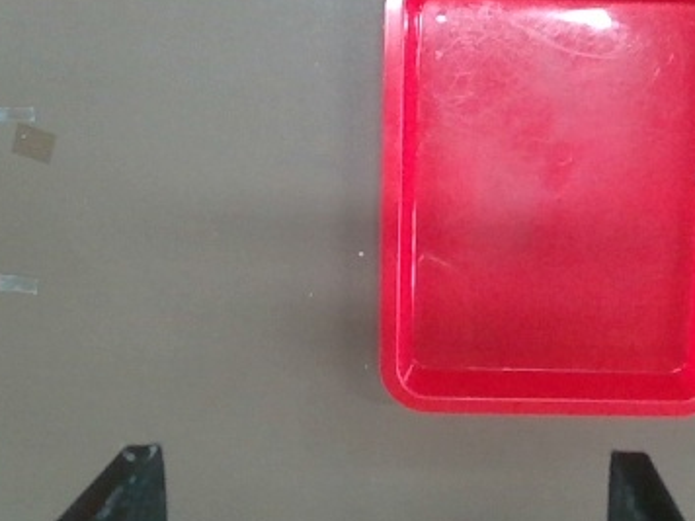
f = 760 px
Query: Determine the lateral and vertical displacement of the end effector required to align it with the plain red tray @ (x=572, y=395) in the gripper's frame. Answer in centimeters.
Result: It's 11.3 centimeters to the right and 14.2 centimeters down in the gripper's frame.
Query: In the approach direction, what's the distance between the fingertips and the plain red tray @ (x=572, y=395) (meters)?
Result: About 0.396 meters, forward only.
